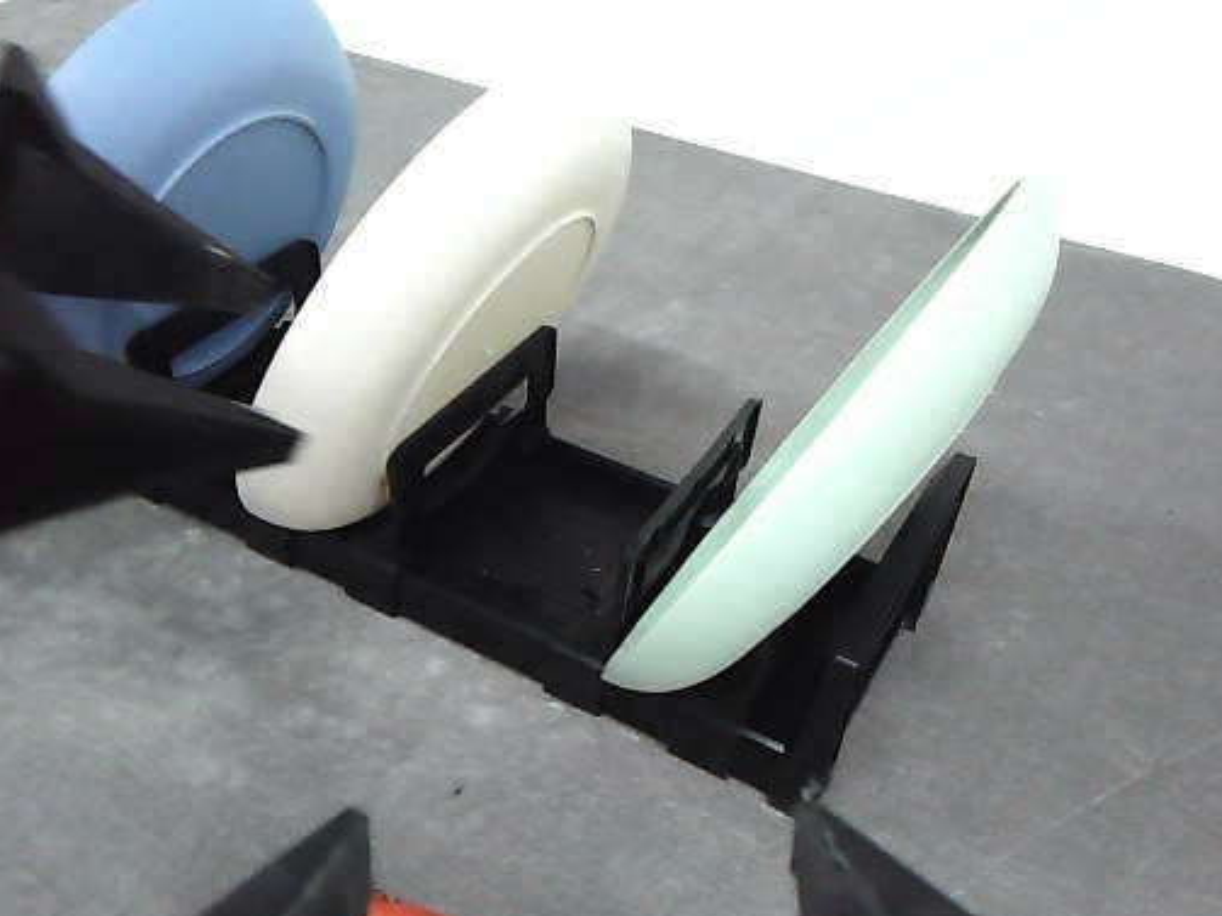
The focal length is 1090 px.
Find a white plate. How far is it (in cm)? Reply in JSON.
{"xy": [472, 253], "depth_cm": 31.6}
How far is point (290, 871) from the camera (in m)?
0.107
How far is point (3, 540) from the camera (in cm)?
44.5
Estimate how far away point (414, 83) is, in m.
0.802
